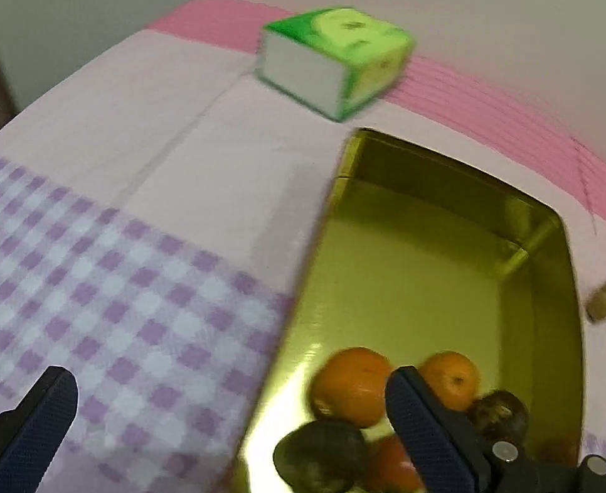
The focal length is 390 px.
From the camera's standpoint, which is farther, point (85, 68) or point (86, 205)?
point (85, 68)

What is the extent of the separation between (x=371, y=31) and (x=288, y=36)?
0.278ft

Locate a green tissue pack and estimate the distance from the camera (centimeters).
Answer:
(334, 63), 28.9 centimeters

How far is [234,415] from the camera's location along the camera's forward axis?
0.584ft

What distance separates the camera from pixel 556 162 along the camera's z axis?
0.374 meters

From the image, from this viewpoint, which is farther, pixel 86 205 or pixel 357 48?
pixel 357 48

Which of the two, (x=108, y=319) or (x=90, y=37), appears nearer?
(x=108, y=319)

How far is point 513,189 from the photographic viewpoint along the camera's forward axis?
0.808 ft

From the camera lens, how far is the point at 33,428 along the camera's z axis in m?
0.066

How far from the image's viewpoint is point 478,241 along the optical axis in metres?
0.272

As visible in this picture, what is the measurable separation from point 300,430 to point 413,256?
0.142 meters

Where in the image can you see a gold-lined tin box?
(435, 235)

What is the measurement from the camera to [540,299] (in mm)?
244

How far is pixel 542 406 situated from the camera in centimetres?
19.5

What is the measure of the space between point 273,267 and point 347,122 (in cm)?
16.9

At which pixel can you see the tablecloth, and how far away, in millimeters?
[58, 273], 200 millimeters

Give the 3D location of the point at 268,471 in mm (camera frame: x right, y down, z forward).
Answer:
(-13, 107, 163)

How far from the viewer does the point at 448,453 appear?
0.244 ft

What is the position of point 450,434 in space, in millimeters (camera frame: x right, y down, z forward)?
(36, 42, 78)

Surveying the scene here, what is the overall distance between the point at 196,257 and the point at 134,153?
0.108m
